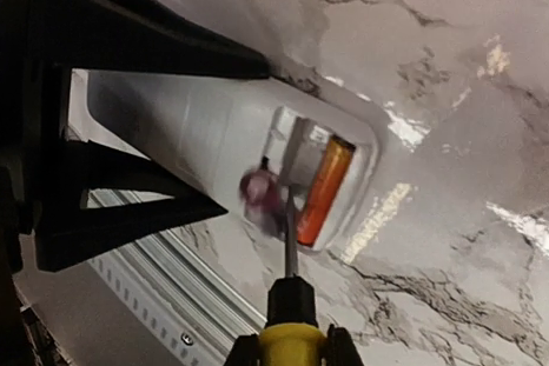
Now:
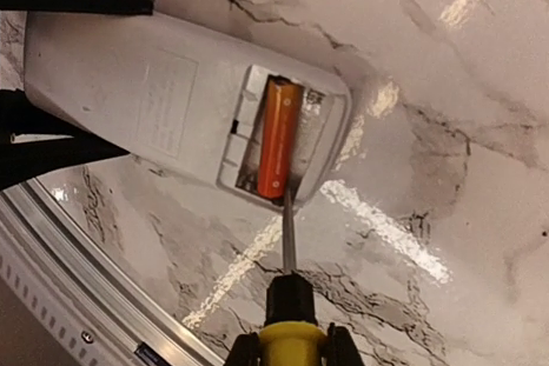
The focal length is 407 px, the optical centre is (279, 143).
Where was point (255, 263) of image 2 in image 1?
[352, 268]
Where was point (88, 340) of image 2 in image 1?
[188, 342]
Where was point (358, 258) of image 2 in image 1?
[465, 264]
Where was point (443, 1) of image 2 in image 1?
out of view
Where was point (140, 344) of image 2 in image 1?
hidden
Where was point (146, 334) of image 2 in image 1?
hidden
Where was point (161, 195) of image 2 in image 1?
hidden
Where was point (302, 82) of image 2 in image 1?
moved
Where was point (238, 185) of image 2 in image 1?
moved
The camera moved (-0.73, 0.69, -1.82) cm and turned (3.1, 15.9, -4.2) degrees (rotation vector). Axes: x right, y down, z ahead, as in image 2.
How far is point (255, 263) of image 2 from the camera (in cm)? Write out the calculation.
Same point in image 1: (352, 268)
Lens distortion: too large to triangulate
Estimated depth: about 17.3 cm
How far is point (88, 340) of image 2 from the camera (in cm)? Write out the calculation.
Same point in image 1: (188, 342)
Lens distortion: too large to triangulate
Estimated depth: about 23.5 cm
